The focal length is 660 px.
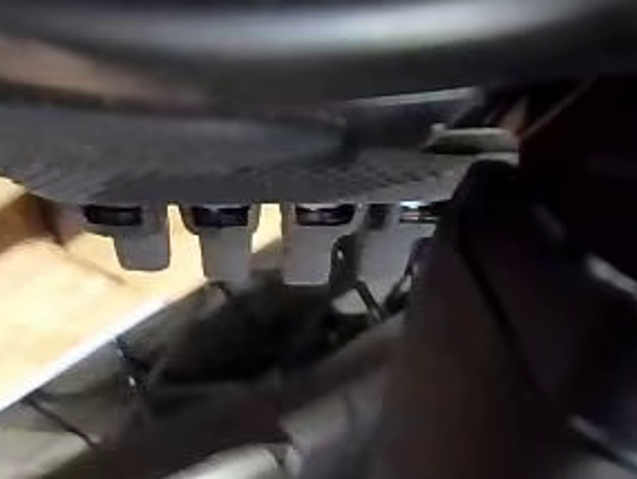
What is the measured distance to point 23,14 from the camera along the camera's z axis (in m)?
0.045

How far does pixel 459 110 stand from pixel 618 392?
25mm

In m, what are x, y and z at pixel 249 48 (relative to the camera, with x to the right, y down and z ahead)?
(-0.005, -0.013, 0.047)

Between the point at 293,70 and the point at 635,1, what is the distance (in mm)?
22

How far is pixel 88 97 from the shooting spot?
0.050m

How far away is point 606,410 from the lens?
0.044 metres

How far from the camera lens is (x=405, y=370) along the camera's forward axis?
63 mm

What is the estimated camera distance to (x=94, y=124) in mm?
54

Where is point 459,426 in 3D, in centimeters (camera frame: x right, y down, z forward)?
(1.1, 1.5, 5.4)

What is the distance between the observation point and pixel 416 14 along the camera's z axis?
46 millimetres

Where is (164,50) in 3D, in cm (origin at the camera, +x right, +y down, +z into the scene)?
(-1.1, -1.3, 4.7)

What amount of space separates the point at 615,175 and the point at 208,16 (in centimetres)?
3.2

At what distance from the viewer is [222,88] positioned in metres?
0.050

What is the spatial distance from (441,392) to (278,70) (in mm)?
29

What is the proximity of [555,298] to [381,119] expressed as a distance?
20 mm

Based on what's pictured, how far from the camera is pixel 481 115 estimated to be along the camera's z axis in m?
0.058

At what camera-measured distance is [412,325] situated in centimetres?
6.2
